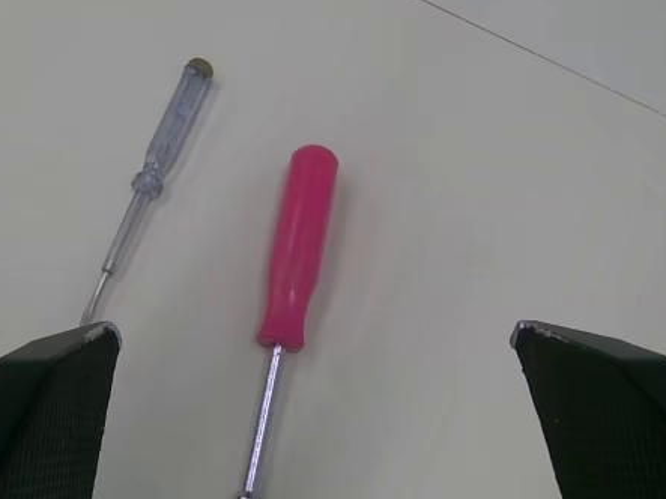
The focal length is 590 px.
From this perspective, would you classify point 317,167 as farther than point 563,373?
Yes

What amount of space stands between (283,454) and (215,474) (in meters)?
0.03

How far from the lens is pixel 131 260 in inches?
9.08

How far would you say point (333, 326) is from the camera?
0.23m

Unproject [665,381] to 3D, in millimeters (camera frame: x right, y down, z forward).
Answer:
(40, 16, 74)

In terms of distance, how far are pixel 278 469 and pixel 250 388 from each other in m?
0.03

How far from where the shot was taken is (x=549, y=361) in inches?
3.67

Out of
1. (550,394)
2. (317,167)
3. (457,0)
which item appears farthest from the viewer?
(457,0)

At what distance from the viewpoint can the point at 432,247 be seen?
0.26 metres

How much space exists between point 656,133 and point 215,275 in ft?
0.77

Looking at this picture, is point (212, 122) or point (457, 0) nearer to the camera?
point (212, 122)

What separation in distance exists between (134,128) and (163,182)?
0.099ft

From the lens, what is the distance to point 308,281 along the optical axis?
0.23 m

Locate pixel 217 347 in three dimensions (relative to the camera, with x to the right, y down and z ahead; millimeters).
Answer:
(-45, 38, 221)

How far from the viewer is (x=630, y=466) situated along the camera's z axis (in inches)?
2.87

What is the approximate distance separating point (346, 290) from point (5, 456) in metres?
0.19

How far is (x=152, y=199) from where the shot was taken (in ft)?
0.80

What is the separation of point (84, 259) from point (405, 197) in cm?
13.8

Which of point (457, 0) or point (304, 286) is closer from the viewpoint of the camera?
point (304, 286)

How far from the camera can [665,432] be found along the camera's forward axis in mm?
68

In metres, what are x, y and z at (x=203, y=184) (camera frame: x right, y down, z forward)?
(-0.056, -0.028, 0.250)

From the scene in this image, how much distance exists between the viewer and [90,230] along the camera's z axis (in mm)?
233

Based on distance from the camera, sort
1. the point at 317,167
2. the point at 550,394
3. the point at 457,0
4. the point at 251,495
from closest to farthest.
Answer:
the point at 550,394
the point at 251,495
the point at 317,167
the point at 457,0
